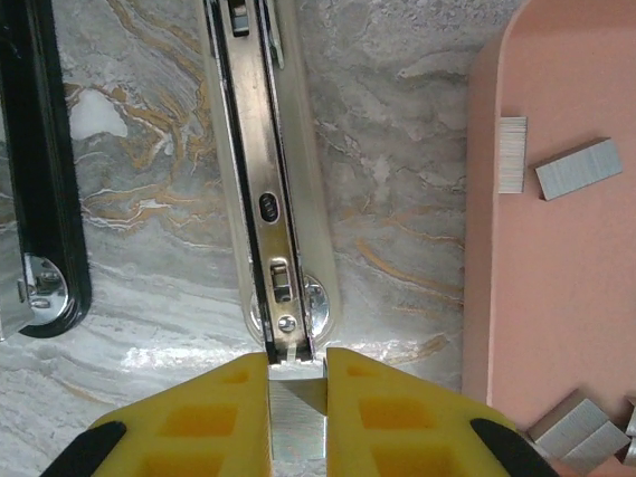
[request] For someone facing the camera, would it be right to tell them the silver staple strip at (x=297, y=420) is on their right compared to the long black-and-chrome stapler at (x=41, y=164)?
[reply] no
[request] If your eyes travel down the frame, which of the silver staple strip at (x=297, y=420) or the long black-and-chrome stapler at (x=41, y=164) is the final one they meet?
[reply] the silver staple strip
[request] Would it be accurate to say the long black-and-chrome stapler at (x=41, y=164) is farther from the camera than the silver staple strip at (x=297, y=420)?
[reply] yes
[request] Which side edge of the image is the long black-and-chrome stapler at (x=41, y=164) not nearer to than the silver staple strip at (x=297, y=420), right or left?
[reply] right
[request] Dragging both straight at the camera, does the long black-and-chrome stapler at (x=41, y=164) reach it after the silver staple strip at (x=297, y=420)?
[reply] yes
